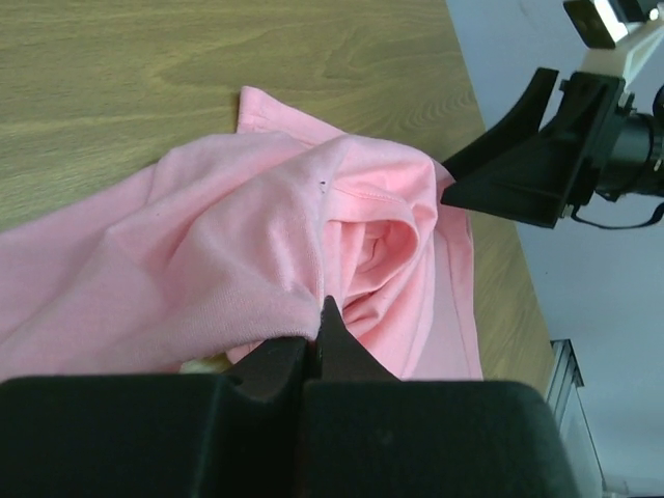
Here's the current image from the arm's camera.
1. What's the distance to the surface at <68, 88> from the camera position (centimeters)? Round it.
17
2. What's the distance to the surface at <483, 391> from the camera position (centimeters)? Round it.
3
3. What's the distance to the surface at <400, 420> from the camera position (centimeters)? Round it.
3
4. What's the distance to the surface at <469, 256> from the camera position (centimeters)? Round it.
40
5. What's the distance to the surface at <581, 415> from the camera position (centimeters)? Round it.
67
6. What's the distance to the surface at <618, 154> from the camera position (centimeters)? Round it.
28
